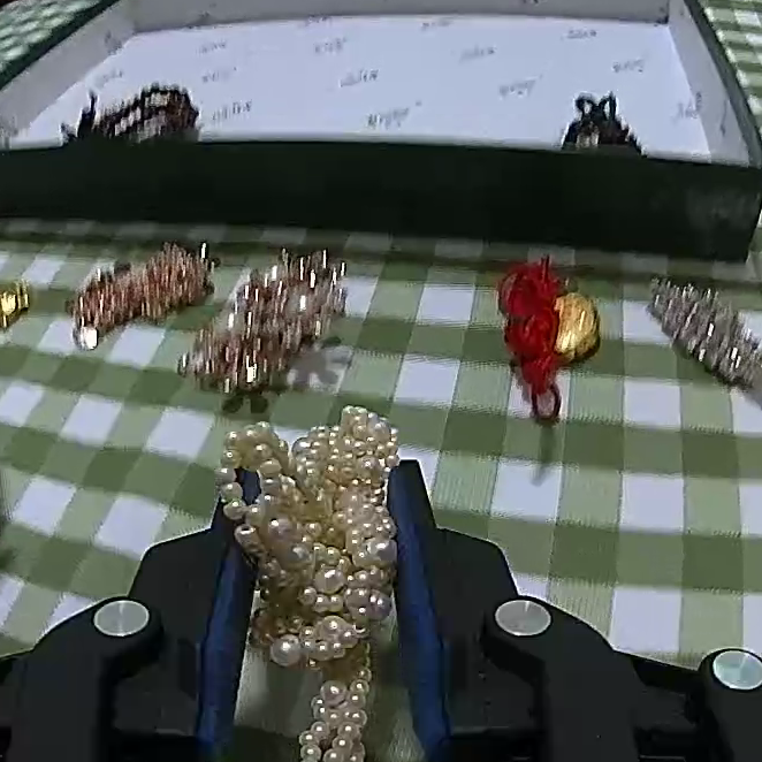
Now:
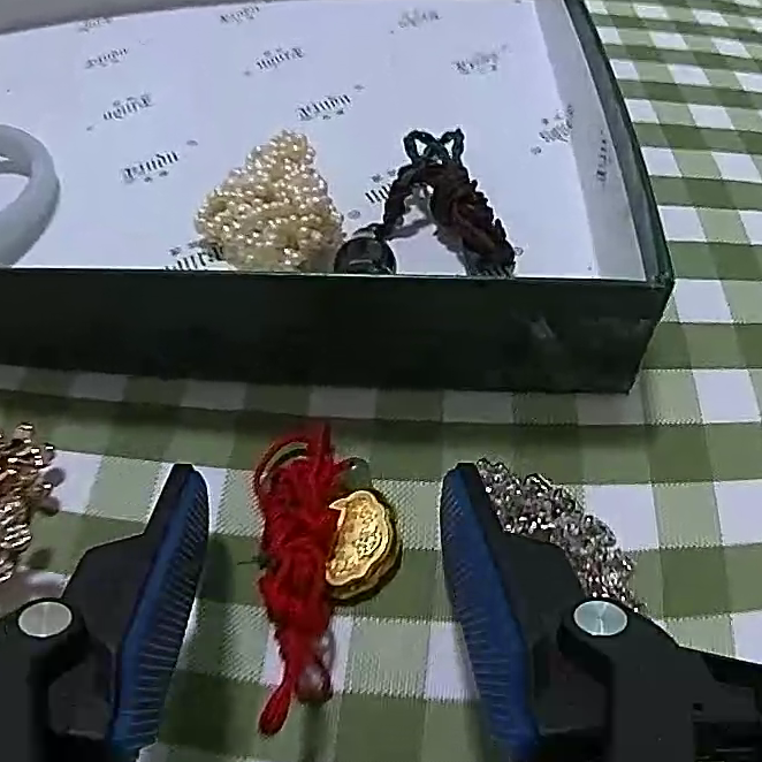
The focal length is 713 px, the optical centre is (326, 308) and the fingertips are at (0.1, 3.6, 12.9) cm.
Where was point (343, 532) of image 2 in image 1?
[564, 317]
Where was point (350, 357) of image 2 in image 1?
[557, 219]
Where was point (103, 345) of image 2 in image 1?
[379, 207]
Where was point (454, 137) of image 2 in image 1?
[609, 101]
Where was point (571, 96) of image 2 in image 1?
[699, 85]
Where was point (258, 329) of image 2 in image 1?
[485, 190]
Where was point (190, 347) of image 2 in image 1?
[437, 212]
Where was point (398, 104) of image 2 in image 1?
[570, 87]
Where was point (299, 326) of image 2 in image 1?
[513, 194]
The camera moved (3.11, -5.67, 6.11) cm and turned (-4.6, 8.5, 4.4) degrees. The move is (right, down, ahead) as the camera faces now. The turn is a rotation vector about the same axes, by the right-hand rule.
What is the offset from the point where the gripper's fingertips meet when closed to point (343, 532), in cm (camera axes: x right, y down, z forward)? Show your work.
In image 1: (564, 317)
Lens distortion: small
With the camera's turn undone = (564, 317) rotated by (4.6, -8.5, -4.4) degrees = (450, 247)
Disparity in y = 247 - 532 = -285 px
Pixels from centre = 247 - 308 = -61 px
Depth = (focal length * move down - pixels from centre * move ahead) / disparity = (713 * (-5.67) - (-61) * 6.11) / (-285) = (-4042.71 - (-372.71)) / (-285) = -3670 / (-285) = 12.9 cm
Right of the camera = (x - centre x) * depth / focal length = (343 - 326) * 12.9 / 713 = 0.3 cm
Down from the camera = (y - centre y) * depth / focal length = (532 - 308) * 12.9 / 713 = 4.1 cm
From the fingertips = (right, down, depth) - fingertips = (0.3, 4.1, 12.9) - (0.1, 3.6, 12.9) = (0.2, 0.5, 0.0) cm
Between the fingers? yes
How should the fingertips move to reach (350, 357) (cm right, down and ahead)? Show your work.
In image 1: (557, 219)
Lens distortion: small
With the camera's turn undone = (557, 219) rotated by (4.6, -8.5, -4.4) degrees = (438, 151)
Disparity in y = 151 - 357 = -206 px
Pixels from centre = 151 - 308 = -157 px
Depth = (focal length * move down - pixels from centre * move ahead) / disparity = (713 * (-5.67) - (-157) * 6.11) / (-206) = (-4042.71 - (-959.27)) / (-206) = -3083.44 / (-206) = 15.0 cm
Right of the camera = (x - centre x) * depth / focal length = (350 - 326) * 15.0 / 713 = 0.5 cm
Down from the camera = (y - centre y) * depth / focal length = (357 - 308) * 15.0 / 713 = 1.0 cm
From the fingertips = (right, down, depth) - fingertips = (0.5, 1.0, 15.0) - (0.1, 3.6, 12.9) = (0.4, -2.6, 2.1) cm
Between the fingers? no
